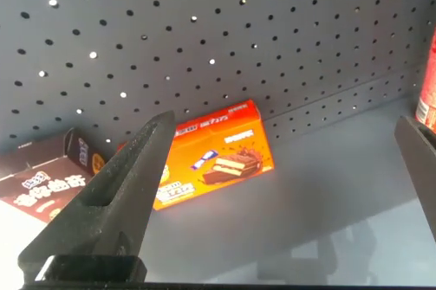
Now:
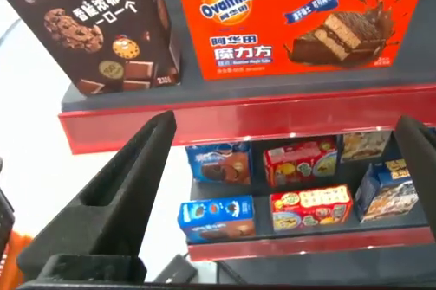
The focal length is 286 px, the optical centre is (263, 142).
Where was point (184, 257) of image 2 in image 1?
out of view
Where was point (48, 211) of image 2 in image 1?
out of view
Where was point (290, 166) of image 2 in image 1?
out of view
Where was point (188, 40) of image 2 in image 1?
out of view
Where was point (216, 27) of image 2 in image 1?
out of view
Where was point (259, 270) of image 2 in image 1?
out of view
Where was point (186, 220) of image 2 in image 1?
out of view
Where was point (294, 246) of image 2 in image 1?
out of view
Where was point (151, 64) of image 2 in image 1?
out of view
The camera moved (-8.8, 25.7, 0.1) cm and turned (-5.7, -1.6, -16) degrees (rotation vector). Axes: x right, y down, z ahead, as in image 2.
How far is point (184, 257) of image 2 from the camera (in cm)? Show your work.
In image 1: out of view, so can't triangulate
Estimated depth ≈ 97.5 cm
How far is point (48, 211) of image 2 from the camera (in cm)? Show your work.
In image 1: out of view, so can't triangulate
Estimated depth ≈ 107.0 cm
